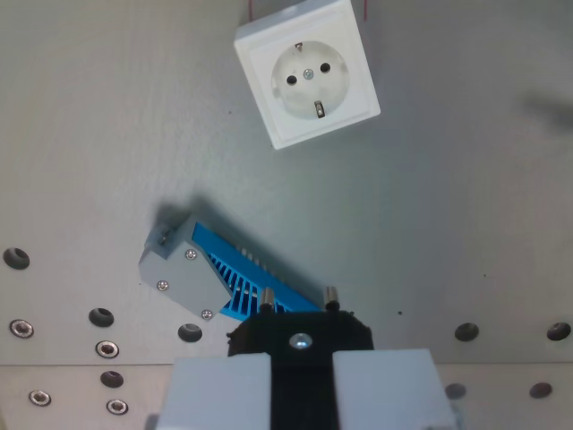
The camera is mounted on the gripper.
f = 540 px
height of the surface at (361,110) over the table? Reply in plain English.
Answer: Measured up from the table, the surface at (361,110) is at 5.2 cm.
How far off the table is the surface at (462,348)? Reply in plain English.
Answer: The surface at (462,348) is 0.0 cm above the table.
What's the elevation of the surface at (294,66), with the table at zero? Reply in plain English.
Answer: Relative to the table, the height of the surface at (294,66) is 3.8 cm.
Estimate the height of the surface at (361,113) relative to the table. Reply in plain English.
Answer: Relative to the table, the height of the surface at (361,113) is 5.1 cm.
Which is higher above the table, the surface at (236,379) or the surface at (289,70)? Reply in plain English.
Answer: The one that's higher is the surface at (236,379).
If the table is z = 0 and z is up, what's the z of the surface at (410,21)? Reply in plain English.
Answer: Relative to the table, the height of the surface at (410,21) is 0.0 cm.
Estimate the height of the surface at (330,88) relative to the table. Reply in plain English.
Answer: The surface at (330,88) is 3.7 cm above the table.
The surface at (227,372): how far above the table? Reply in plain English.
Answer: The surface at (227,372) is 25.3 cm above the table.
